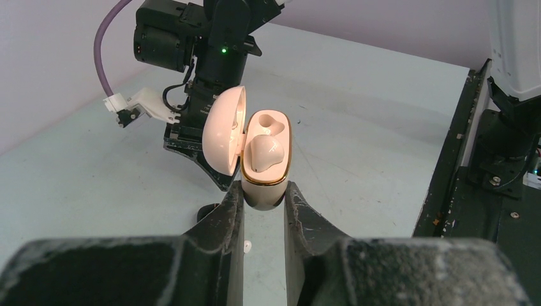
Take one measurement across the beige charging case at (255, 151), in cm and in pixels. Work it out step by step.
True span ≈ 4.2 cm
Endpoints: (206, 119), (288, 173)
Span in pixels = √((288 - 206)² + (173 - 119)²) = 98 px
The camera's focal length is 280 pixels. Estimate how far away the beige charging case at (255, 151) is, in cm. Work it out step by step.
Distance = focal length · true span / span in pixels = 280 · 4.2 / 98 = 12.0 cm
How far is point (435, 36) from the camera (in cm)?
68.2
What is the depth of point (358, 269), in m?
0.03
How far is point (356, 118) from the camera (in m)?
0.54
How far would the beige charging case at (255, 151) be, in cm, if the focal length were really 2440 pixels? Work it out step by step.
Distance = focal length · true span / span in pixels = 2440 · 4.2 / 98 = 104.6 cm
